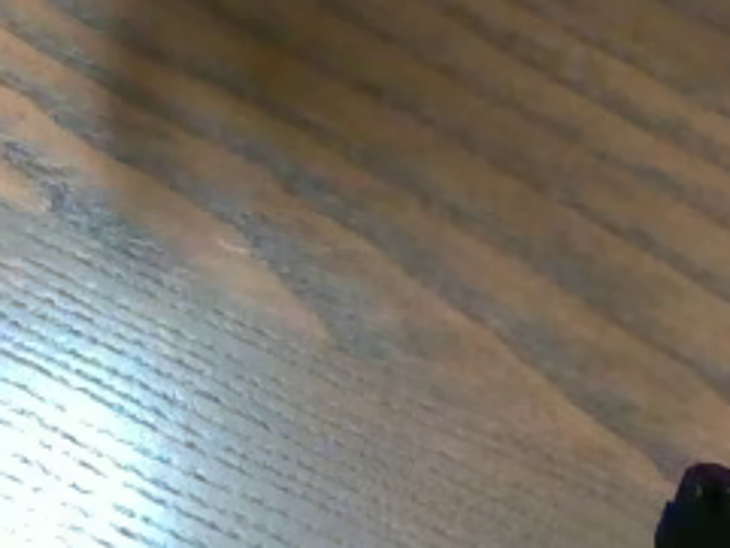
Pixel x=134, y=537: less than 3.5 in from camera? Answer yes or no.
no
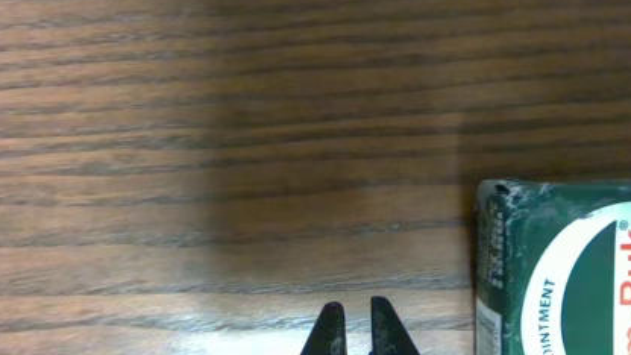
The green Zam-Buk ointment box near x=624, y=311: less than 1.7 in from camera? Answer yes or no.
no
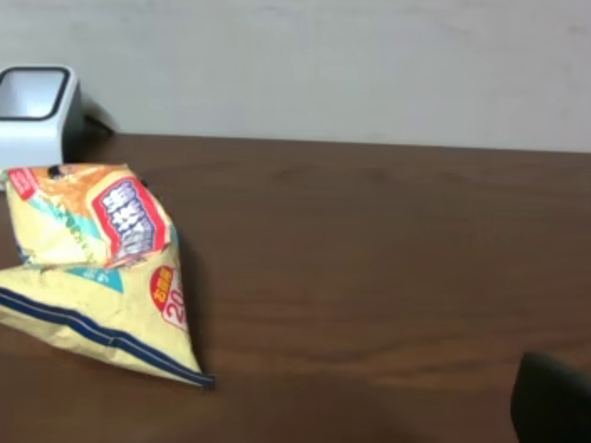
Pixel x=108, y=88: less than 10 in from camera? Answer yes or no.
no
